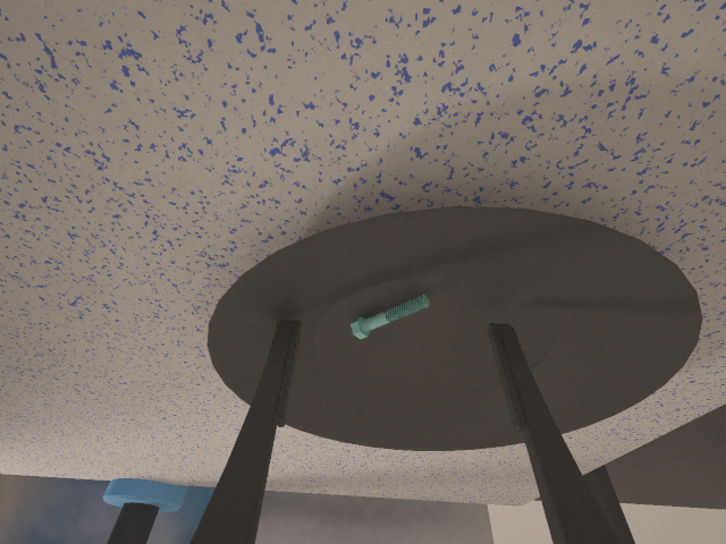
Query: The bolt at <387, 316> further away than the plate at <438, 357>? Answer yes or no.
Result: no
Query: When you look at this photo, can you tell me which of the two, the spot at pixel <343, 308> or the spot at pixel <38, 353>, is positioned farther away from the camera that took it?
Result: spot at pixel <38, 353>
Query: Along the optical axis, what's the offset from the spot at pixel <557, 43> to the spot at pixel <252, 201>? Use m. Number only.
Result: 0.03
